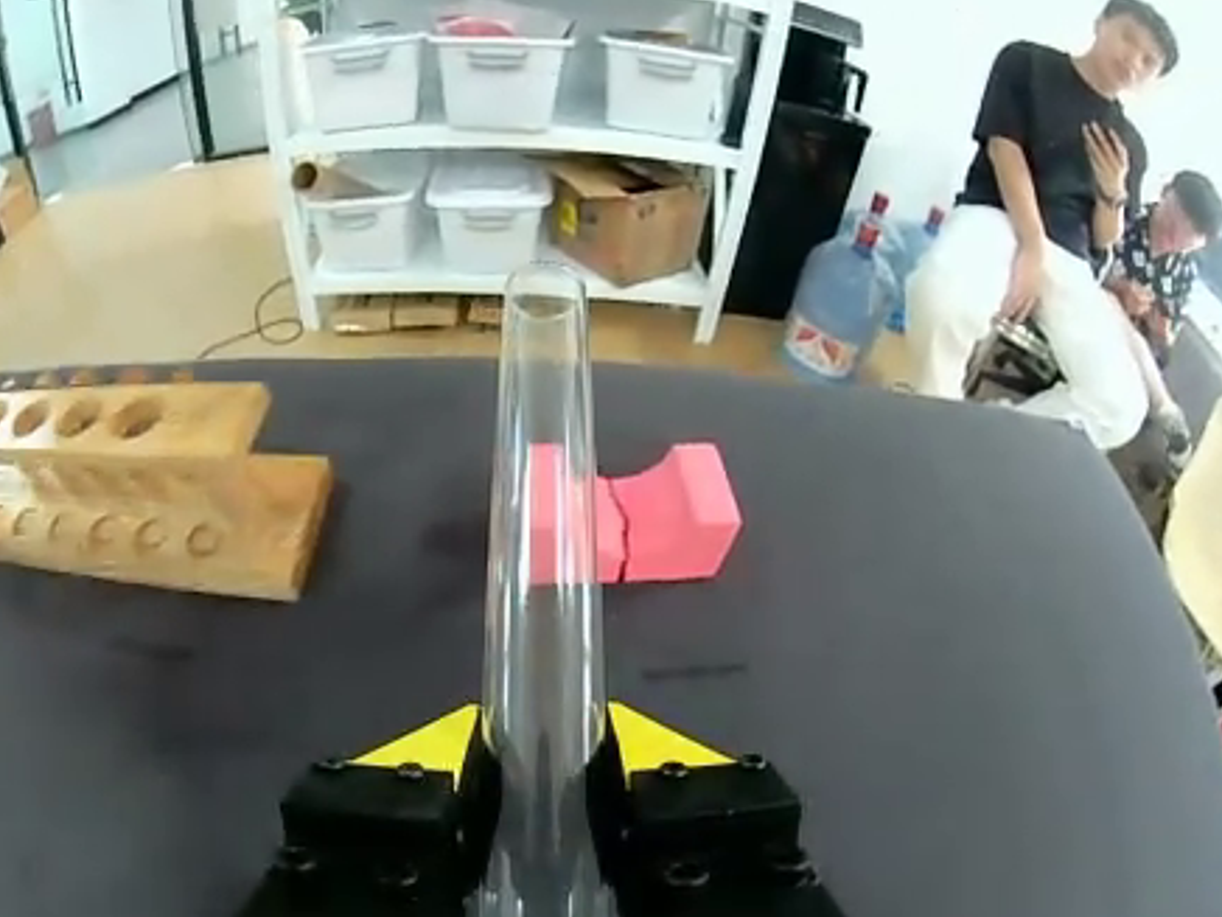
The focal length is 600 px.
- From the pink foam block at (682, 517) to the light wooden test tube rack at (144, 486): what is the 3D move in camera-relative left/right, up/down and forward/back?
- 0.21 meters to the left, then 0.01 meters up, then 0.02 meters back
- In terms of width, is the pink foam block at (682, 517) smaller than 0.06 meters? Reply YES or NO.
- YES
